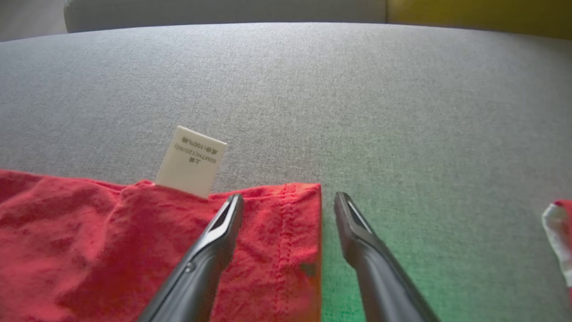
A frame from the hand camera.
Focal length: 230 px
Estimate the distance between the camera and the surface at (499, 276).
Roughly 96 mm from the viewpoint.
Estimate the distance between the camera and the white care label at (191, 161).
Roughly 121 mm from the viewpoint.
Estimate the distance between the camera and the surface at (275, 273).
Roughly 97 mm from the viewpoint.
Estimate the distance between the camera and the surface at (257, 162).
Roughly 135 mm from the viewpoint.
